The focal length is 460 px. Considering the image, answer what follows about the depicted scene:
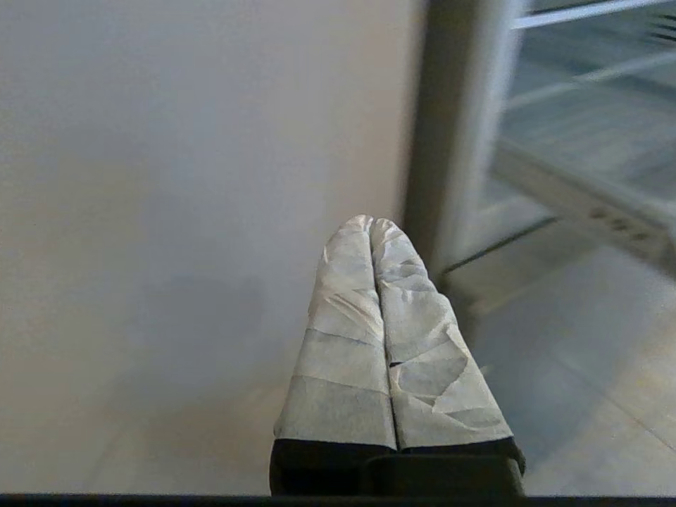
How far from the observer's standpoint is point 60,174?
21.6cm

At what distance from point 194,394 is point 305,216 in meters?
0.16

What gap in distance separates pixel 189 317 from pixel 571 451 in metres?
1.12

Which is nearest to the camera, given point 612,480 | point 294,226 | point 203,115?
point 203,115

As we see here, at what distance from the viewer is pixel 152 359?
307 mm

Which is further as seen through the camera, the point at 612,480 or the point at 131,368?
the point at 612,480

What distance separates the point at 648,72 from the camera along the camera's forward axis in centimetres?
68.3

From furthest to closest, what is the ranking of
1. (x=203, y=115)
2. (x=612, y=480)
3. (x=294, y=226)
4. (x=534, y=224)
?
(x=612, y=480) → (x=534, y=224) → (x=294, y=226) → (x=203, y=115)

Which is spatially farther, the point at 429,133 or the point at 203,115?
the point at 429,133

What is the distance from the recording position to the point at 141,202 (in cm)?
24.8

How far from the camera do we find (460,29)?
0.35 metres

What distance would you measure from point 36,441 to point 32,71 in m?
0.22

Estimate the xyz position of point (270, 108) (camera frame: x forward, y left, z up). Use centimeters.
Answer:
(27.2, 4.1, 8.4)

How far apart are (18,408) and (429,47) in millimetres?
374

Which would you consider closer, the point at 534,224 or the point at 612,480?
the point at 534,224

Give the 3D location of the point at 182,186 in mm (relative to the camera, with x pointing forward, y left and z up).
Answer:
(259, 88, 37)

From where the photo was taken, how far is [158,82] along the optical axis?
22.5 centimetres

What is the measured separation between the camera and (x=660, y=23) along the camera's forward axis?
71.3 cm

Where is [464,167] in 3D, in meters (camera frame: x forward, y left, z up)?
(0.415, -0.108, 0.075)

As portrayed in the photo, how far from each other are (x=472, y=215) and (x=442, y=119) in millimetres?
109

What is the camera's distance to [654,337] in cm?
134.9

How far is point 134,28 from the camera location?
0.21m

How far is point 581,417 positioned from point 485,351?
808mm
